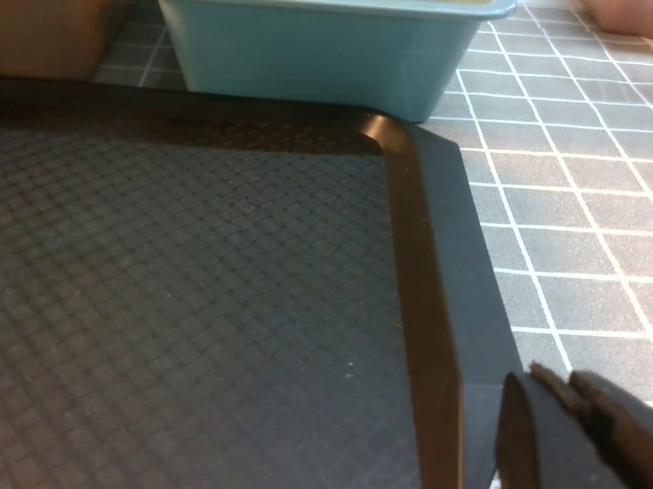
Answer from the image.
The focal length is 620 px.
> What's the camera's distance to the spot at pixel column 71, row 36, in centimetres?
39.1 cm
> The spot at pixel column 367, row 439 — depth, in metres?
0.244 m
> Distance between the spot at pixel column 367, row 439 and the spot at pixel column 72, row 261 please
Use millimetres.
167 mm
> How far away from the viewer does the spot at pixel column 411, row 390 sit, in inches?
10.4 in
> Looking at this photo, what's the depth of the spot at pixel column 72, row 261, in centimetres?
30.3 cm
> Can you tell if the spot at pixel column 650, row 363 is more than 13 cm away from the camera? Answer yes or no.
Yes
